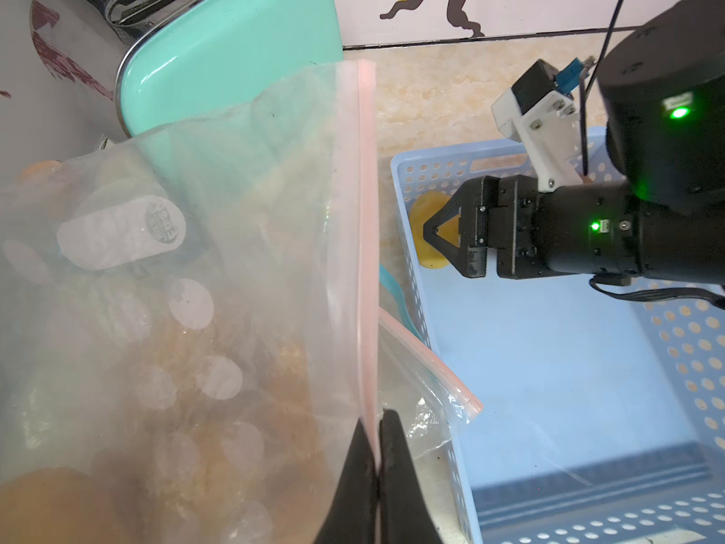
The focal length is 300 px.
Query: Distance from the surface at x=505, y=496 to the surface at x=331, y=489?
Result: around 17.7cm
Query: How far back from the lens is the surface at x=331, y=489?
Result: around 18.2cm
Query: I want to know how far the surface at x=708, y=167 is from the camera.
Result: around 11.1cm
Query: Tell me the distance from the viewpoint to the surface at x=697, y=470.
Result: around 26.5cm
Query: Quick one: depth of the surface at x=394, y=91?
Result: around 46.2cm
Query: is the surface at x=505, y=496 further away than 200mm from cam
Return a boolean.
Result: true
